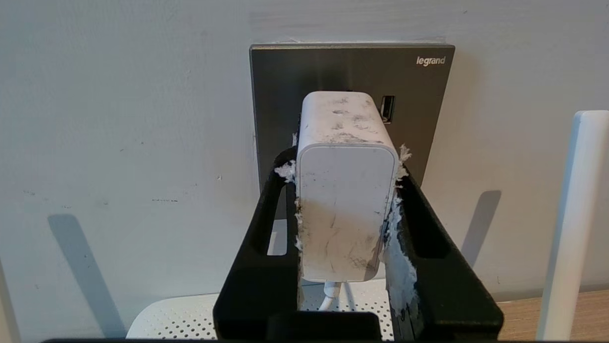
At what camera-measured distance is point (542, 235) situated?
0.202 meters

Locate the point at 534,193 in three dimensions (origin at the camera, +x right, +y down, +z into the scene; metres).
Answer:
(0.134, 0.013, 0.183)

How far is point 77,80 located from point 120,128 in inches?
0.93

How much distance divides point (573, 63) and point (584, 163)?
5.9 cm

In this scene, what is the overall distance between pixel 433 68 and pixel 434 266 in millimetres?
88

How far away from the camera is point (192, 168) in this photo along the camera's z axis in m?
0.155

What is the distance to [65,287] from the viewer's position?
0.625ft

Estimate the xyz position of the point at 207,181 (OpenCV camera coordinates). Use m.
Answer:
(-0.048, 0.005, 0.160)

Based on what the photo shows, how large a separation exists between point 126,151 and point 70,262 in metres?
0.084

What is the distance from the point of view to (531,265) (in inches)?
8.54

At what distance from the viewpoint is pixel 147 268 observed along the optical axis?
0.619 feet

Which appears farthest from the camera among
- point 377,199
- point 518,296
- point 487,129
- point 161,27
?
point 518,296

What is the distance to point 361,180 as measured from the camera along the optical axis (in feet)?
0.311

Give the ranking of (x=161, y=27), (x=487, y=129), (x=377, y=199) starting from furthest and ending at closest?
(x=487, y=129)
(x=161, y=27)
(x=377, y=199)

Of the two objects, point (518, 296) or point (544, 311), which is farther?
point (518, 296)

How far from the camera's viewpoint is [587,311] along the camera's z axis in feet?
0.721

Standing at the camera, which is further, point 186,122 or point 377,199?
point 186,122

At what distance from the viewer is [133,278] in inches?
7.54

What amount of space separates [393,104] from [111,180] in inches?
5.38

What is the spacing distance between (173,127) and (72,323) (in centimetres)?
16.2

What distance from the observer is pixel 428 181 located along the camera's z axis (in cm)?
17.1

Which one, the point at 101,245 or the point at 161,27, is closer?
the point at 161,27

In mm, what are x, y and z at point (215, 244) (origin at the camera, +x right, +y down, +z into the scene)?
(-50, 41, 182)
